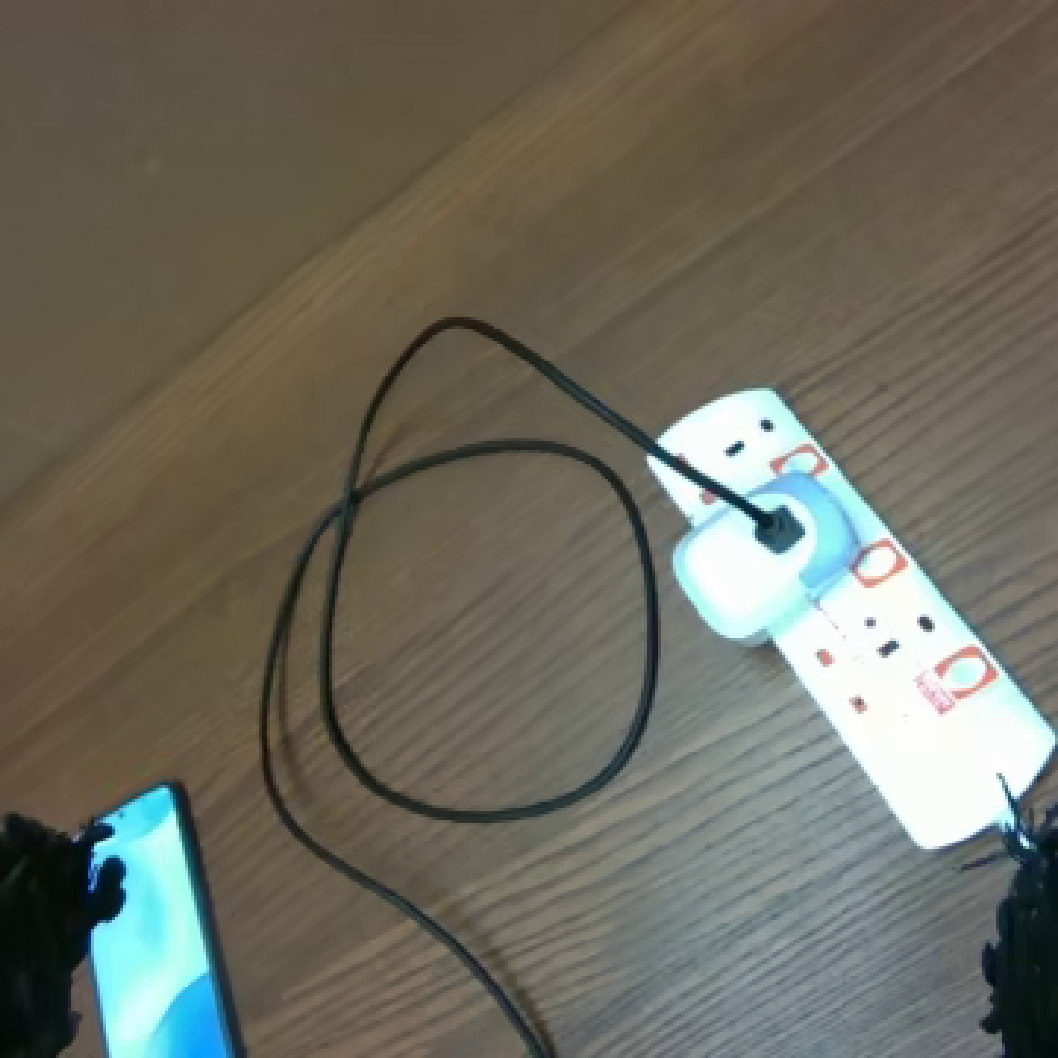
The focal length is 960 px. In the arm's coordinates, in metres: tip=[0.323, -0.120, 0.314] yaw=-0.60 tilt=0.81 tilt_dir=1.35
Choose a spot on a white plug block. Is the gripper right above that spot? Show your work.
White plug block: at (938, 724)
Spot straight below the gripper: (848, 844)
Error right in the picture ≈ 0.039 m
Error up in the picture ≈ 0.044 m
Picture right, in the arm's axes = (cos(yaw), sin(yaw)) = (cos(-0.60), sin(-0.60)) = (0.825, -0.565)
Picture up, in the arm's axes = (-sin(yaw), cos(yaw)) = (0.565, 0.825)
Move = error right × picture right + error up × picture up = 0.039 × (0.825, -0.565) + 0.044 × (0.565, 0.825) = (0.057, 0.014) m
Target = tip + move = (0.323, -0.120) + (0.057, 0.014) = (0.380, -0.106) m
Distance to move = √(0.057² + 0.014²) = 0.059 m
Lined up (within 0.02 m)? 0.059 ≥ 0.02, so no
